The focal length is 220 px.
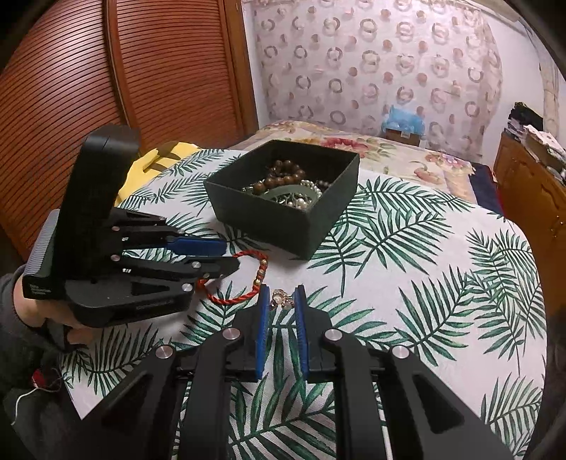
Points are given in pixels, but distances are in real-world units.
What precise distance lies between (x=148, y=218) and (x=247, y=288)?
0.371ft

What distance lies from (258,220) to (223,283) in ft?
0.22

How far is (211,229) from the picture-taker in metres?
0.25

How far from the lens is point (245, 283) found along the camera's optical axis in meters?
0.19

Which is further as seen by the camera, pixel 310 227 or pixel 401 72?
pixel 401 72

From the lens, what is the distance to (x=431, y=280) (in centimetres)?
16.3

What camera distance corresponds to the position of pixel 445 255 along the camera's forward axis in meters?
0.18

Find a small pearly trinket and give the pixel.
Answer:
(282,300)

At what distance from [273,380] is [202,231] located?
7.16 inches

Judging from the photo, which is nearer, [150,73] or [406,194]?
[406,194]

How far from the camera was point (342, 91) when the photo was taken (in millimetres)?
1594

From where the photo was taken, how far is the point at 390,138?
1.48m

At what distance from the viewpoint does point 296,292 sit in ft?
0.38

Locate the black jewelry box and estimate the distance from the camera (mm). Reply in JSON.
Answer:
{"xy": [283, 216], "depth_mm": 177}

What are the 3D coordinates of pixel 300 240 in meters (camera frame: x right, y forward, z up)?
(0.016, 0.186, -0.001)

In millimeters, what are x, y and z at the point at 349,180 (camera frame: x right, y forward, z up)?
(72, 220, 63)

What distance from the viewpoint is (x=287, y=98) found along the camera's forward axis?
1.87 m

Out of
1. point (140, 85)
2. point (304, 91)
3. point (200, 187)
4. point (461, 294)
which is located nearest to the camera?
point (461, 294)

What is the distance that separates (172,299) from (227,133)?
4.241ft
